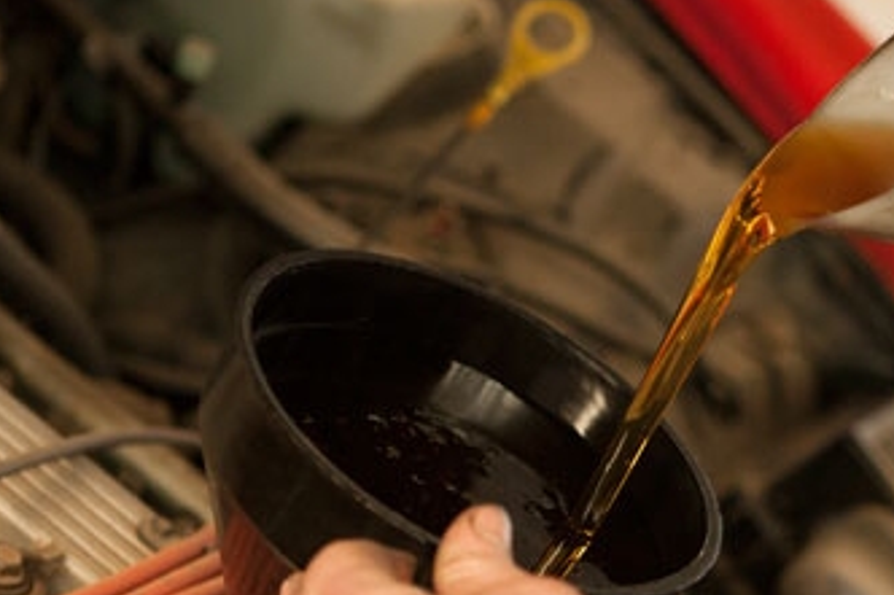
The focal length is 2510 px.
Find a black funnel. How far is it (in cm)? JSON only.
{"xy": [421, 448], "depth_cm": 75.5}
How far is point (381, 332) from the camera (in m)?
0.76
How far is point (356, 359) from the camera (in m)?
0.76
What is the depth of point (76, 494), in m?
0.86
